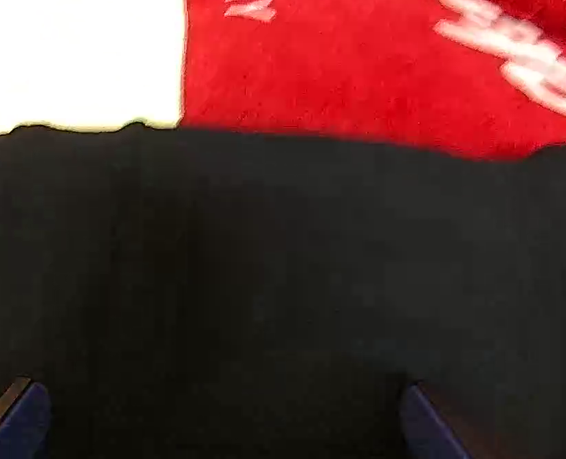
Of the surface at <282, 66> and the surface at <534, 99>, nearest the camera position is the surface at <282, 66>.
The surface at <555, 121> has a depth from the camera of 27 centimeters.
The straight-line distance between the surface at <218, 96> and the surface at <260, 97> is 2 centimeters.
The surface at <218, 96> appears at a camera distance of 21 centimeters.
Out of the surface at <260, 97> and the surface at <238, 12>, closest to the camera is the surface at <260, 97>.
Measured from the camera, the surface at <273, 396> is 13 centimeters away.
